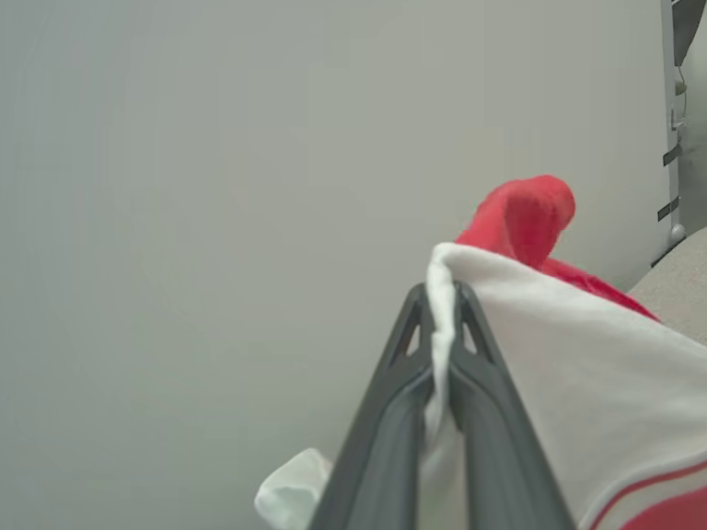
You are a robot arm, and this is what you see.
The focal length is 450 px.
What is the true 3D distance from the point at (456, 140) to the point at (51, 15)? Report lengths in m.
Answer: Approx. 0.353 metres.
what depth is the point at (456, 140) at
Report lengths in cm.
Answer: Approx. 48.1 centimetres.
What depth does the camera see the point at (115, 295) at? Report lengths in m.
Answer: Approx. 0.411 metres.
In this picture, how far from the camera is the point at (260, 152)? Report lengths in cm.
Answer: Approx. 41.5 centimetres.
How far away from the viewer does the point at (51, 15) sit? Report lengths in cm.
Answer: Approx. 33.5 centimetres.
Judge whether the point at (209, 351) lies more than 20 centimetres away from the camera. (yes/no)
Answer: Yes.
